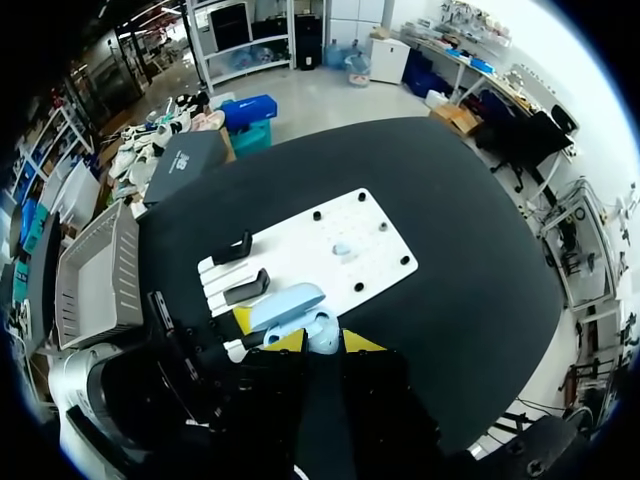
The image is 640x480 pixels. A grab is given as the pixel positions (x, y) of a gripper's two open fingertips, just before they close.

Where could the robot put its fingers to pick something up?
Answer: [[227, 308], [275, 273]]

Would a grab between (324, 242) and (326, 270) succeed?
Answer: No

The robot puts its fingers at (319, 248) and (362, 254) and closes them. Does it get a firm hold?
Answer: Yes

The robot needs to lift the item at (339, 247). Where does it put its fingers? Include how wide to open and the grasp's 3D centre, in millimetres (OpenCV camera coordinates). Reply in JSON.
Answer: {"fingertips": [[326, 250], [355, 258]], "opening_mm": 40, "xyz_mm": [22, 5, 287]}

